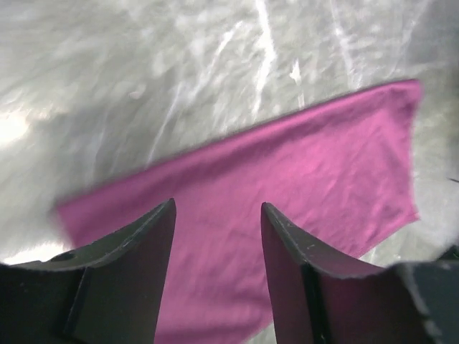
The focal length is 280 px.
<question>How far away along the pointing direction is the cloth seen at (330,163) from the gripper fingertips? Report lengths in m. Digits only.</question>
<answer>0.165</answer>
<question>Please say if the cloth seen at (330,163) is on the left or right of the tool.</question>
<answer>right</answer>
